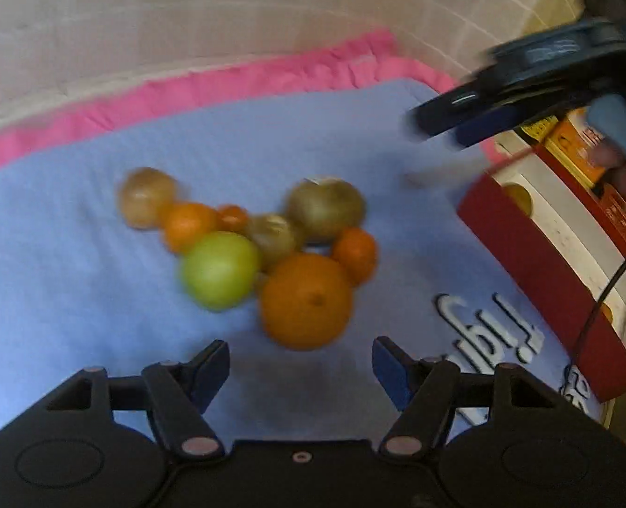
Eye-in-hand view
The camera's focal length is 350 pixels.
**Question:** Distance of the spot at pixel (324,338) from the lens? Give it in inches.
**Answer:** 7.8 inches from the camera.

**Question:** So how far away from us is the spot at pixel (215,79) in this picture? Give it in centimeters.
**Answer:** Roughly 35.1 centimeters.

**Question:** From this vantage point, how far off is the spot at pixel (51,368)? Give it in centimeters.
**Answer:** Looks like 15.1 centimeters.

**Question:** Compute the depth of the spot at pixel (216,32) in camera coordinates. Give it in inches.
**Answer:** Roughly 13.3 inches from the viewpoint.

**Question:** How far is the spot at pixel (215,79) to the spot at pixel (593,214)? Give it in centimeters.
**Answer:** Roughly 54.7 centimeters.

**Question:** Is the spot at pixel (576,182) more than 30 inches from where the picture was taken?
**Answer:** No

